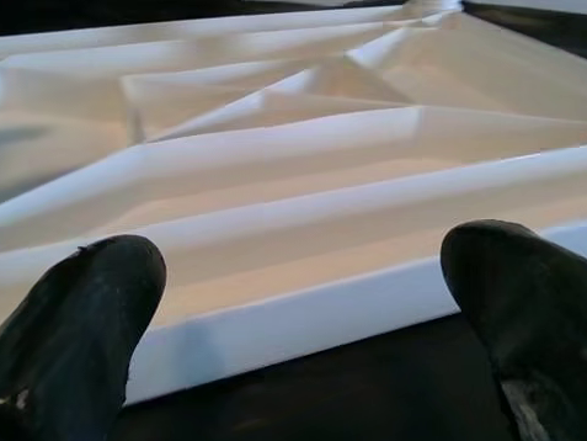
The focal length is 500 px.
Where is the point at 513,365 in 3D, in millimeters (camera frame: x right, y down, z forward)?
(34, 23, 81)

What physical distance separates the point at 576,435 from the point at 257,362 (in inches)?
4.14

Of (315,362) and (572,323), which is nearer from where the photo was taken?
(572,323)

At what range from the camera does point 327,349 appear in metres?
0.172

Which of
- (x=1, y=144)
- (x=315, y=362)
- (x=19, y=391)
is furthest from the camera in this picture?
(x=1, y=144)

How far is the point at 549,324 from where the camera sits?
72 mm

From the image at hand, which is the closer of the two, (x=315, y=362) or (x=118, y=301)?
(x=118, y=301)

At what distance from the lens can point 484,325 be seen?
9.0 cm

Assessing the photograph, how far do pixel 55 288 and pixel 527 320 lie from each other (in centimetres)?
7.0

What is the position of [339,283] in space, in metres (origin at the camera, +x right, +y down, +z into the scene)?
(0.013, 0.019, 0.151)

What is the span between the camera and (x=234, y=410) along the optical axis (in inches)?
5.95

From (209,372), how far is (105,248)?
0.268 feet

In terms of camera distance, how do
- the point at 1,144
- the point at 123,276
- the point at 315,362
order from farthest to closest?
the point at 1,144, the point at 315,362, the point at 123,276

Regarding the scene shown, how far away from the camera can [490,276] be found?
0.290 ft

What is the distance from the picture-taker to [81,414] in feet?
0.222

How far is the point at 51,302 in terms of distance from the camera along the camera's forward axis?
0.226 feet

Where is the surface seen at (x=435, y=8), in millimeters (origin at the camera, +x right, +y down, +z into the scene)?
(127, -191, 447)

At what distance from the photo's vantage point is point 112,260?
0.270 feet

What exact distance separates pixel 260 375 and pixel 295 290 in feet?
0.116

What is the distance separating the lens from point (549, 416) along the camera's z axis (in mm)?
74

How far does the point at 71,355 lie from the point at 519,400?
6.7 cm
